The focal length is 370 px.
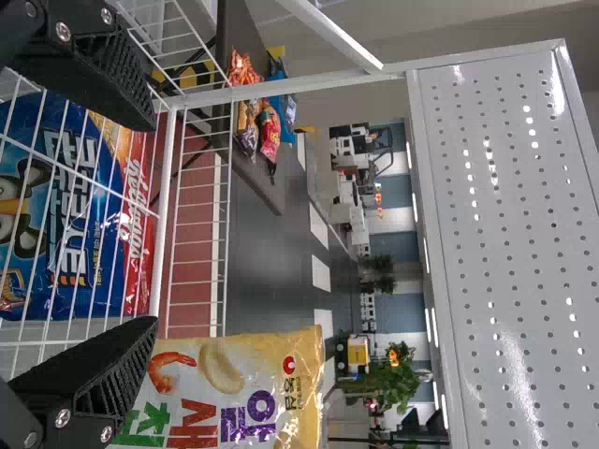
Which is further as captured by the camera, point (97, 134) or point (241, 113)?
point (241, 113)

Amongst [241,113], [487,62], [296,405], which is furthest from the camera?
[241,113]

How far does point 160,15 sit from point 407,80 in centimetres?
214.2

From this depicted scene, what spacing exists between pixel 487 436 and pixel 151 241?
1.470 ft

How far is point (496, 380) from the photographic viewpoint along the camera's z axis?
1.196ft

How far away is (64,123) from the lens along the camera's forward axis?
41.5 centimetres

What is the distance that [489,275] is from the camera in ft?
1.29

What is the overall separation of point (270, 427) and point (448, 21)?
200.2 centimetres

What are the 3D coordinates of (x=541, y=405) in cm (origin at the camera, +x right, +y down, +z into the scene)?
(22.9, 17.7, 35.1)

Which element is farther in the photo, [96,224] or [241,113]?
[241,113]

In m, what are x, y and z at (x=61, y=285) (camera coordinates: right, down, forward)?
(-0.267, 0.070, 0.402)

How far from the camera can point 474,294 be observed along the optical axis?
1.282 ft

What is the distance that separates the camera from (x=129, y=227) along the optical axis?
46.8 cm

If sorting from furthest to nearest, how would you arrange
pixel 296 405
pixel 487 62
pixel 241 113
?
pixel 241 113 > pixel 487 62 > pixel 296 405

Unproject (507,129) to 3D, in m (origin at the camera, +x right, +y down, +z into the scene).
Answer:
(0.241, -0.110, 0.432)

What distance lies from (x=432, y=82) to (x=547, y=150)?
0.16 meters

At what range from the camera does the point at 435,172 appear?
1.430ft

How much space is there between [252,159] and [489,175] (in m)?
1.13

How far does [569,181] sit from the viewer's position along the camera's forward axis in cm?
40.5

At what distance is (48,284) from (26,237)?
58mm

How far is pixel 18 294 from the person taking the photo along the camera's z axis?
0.39 m

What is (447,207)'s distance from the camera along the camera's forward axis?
1.382ft

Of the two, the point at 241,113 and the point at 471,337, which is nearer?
the point at 471,337
